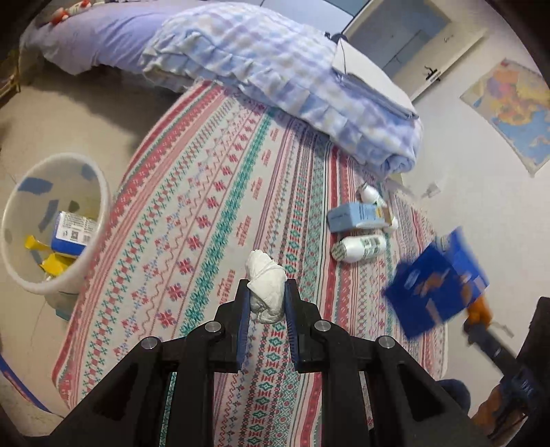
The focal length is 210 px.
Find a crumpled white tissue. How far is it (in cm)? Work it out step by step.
Position in the image: (266, 285)
Edge pixels: (248, 288), (285, 285)
Size in the image = sqrt((285 - 248)**2 + (288 - 285)**2) = 37 px
True size ~ 2.1 cm
Depth = focal length * true size / size in the image = 210 * 2.1 / 37 = 11.9 cm
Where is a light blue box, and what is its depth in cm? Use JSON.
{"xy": [358, 217], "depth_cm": 28.6}
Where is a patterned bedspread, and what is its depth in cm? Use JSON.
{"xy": [213, 193], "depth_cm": 25.3}
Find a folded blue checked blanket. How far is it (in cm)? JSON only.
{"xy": [275, 69], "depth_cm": 31.5}
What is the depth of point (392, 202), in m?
0.472
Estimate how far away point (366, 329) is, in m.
0.273
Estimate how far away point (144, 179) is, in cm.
21.4
